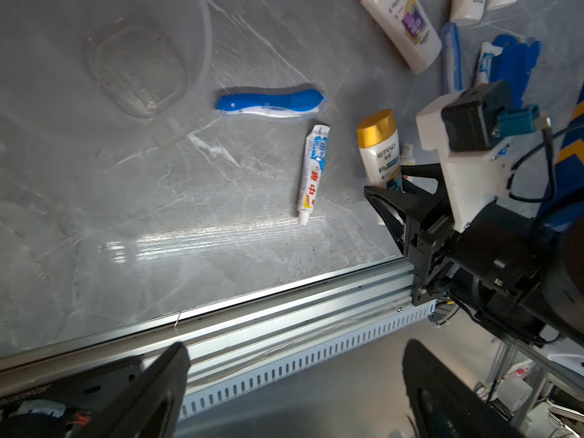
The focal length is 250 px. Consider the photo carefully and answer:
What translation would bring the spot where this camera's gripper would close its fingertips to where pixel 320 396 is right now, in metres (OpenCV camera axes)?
(0.047, 0.237, 0.330)

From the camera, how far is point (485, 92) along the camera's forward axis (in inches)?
5.98

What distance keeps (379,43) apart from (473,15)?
111 millimetres

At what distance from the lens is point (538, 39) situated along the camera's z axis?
1.160 feet

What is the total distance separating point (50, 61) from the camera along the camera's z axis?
175 millimetres

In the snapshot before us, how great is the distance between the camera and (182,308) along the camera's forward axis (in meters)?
0.276

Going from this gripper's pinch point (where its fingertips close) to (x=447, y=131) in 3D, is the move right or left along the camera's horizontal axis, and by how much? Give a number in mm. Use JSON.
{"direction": "right", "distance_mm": 104}

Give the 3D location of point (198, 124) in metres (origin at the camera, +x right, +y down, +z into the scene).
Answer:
(-0.084, -0.080, 0.223)

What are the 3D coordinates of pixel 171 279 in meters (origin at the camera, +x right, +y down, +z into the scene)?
(-0.125, 0.059, 0.259)

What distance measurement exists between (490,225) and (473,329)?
53.3 centimetres

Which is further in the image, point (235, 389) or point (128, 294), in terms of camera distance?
point (235, 389)

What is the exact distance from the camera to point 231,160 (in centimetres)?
24.4

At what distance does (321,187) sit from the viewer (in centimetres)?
29.3

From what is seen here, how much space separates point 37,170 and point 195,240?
0.127 m

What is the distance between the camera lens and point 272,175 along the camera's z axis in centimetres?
26.5

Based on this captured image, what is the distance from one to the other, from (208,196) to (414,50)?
0.258 metres

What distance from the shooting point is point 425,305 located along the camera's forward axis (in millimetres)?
460

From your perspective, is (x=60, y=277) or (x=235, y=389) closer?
(x=60, y=277)

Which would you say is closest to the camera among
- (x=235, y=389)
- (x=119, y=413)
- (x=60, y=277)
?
(x=119, y=413)

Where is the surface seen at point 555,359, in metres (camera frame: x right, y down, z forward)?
(0.329, 0.164, 0.301)

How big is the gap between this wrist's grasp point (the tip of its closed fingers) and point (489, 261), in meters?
0.174

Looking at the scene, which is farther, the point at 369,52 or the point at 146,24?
the point at 369,52

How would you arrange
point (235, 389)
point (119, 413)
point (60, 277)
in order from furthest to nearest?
point (235, 389), point (60, 277), point (119, 413)

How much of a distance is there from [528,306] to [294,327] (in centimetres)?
25.9

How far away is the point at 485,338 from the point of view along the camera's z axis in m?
0.621

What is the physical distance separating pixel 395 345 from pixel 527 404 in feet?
2.339

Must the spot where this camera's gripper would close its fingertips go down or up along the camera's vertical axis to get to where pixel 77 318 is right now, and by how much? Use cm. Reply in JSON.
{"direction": "down", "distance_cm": 3.9}
